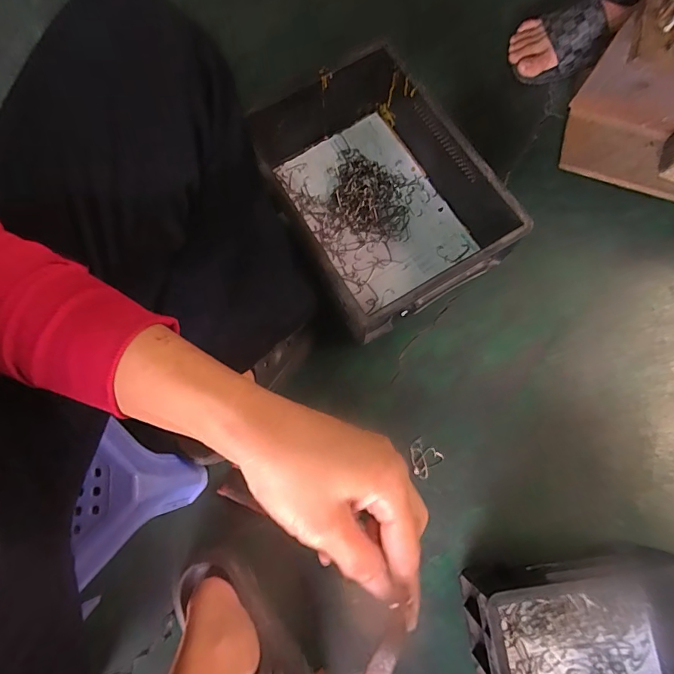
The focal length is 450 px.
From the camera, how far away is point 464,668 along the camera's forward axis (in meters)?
0.541

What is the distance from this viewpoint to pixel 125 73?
0.299m

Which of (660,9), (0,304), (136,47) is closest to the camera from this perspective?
(0,304)

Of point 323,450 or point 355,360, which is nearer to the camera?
point 323,450

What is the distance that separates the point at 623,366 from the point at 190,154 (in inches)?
24.08

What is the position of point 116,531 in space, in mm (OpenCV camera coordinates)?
(-220, 194, 449)

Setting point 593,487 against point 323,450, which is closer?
point 323,450

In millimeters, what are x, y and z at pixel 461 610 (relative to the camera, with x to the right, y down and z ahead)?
(152, 333, 548)

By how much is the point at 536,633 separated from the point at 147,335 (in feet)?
1.925

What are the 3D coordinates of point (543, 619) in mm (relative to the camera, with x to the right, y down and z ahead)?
(251, 343, 547)

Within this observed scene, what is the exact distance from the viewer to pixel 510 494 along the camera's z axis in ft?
1.906

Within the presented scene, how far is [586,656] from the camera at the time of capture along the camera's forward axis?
0.548 metres

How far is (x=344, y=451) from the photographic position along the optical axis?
208mm

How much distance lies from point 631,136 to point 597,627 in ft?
2.312

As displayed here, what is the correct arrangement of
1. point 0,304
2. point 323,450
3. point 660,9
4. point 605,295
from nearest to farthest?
point 323,450 < point 0,304 < point 660,9 < point 605,295

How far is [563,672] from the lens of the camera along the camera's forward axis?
0.543 meters

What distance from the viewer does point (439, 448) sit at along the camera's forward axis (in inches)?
23.73

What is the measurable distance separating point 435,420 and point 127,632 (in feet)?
1.514

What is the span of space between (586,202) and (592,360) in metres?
0.259

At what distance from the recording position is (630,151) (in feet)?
2.319

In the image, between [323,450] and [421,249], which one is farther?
[421,249]

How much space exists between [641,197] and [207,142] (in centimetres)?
68.9

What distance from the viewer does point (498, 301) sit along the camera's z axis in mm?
644
